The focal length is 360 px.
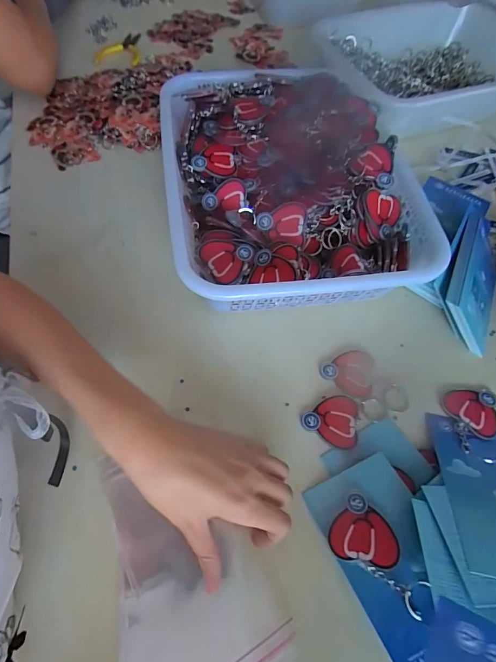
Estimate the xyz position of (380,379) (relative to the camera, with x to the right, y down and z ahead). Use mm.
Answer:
(133, 50, 384)

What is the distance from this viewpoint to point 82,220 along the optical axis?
0.470 metres

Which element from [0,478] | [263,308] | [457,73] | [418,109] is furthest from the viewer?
[457,73]

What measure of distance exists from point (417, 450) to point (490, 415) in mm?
88

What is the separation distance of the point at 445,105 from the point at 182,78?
1.178 feet

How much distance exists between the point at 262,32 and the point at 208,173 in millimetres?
483

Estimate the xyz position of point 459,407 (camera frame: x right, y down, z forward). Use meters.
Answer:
(0.203, 0.075, 0.373)

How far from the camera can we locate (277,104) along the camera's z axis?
1.506 ft

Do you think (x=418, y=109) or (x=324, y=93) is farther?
(x=418, y=109)

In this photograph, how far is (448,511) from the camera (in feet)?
0.989

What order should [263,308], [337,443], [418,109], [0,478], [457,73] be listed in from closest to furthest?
[0,478] < [337,443] < [263,308] < [418,109] < [457,73]

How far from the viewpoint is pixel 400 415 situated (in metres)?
0.365

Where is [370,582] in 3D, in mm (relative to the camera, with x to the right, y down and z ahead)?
(90, 187, 278)

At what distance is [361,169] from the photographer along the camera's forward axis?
0.417 metres

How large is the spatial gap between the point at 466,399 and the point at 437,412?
0.035m

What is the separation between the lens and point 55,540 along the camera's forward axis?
277 millimetres

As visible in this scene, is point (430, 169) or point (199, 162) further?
point (430, 169)

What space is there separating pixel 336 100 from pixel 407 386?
33.3 centimetres

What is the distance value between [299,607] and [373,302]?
0.297m

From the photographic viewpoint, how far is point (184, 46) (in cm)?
68.8

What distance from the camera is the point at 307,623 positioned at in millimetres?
273

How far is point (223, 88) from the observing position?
48.4 centimetres

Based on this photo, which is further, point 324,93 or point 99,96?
point 99,96
